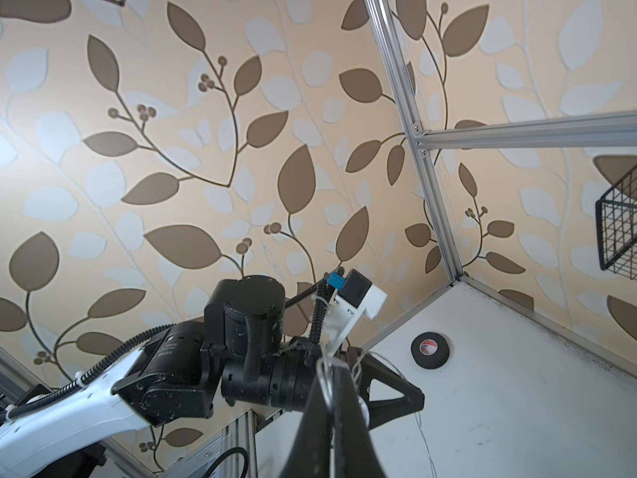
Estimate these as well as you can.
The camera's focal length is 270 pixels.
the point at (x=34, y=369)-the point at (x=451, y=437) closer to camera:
the point at (x=451, y=437)
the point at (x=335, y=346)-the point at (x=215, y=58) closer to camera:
the point at (x=335, y=346)
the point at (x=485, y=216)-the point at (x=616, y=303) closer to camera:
the point at (x=616, y=303)
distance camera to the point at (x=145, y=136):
54 centimetres
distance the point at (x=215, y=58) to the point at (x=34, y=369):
72 centimetres
